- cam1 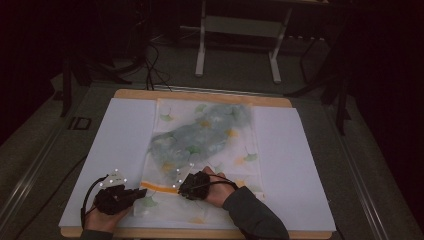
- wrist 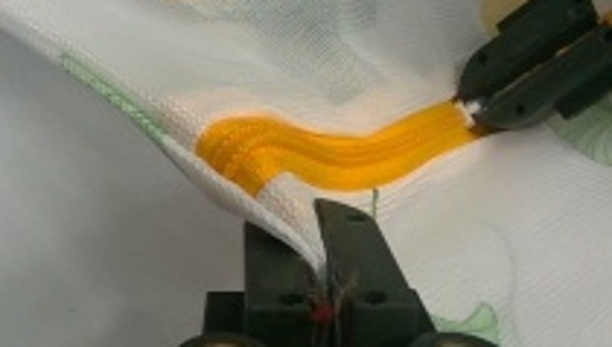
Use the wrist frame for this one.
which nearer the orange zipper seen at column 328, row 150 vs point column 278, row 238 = point column 278, row 238
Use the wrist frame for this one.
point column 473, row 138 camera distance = 20.2 centimetres
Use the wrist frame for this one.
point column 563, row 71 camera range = 19.2 centimetres
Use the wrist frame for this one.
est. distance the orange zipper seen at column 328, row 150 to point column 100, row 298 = 7.0 centimetres
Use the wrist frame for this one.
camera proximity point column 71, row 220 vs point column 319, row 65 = point column 71, row 220
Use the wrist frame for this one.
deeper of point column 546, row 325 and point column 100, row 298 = point column 546, row 325
